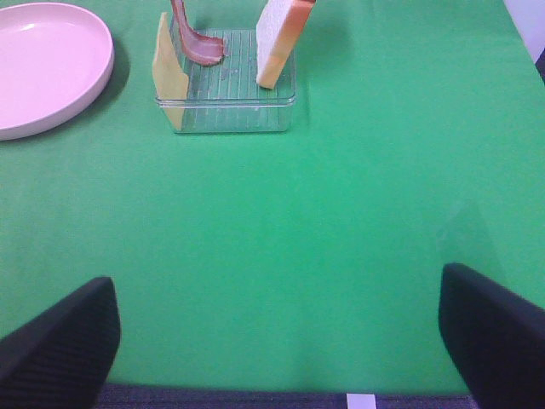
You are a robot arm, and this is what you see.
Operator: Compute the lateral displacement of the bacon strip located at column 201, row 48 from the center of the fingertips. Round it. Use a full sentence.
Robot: The off-center distance of the bacon strip located at column 201, row 48 from the gripper centerline is 7 centimeters to the left.
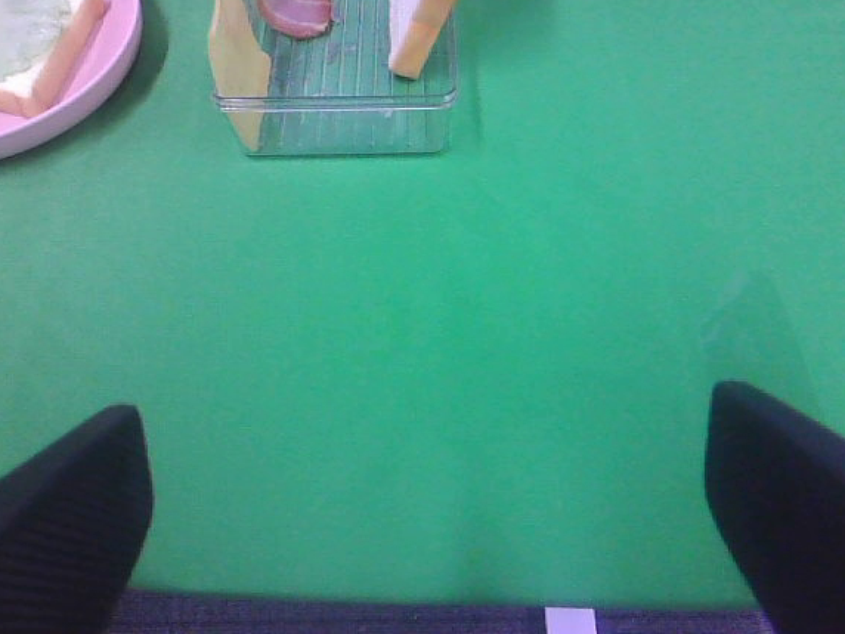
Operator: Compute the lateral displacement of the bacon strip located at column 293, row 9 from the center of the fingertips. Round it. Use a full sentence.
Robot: The off-center distance of the bacon strip located at column 293, row 9 from the gripper centerline is 7 centimeters to the left.
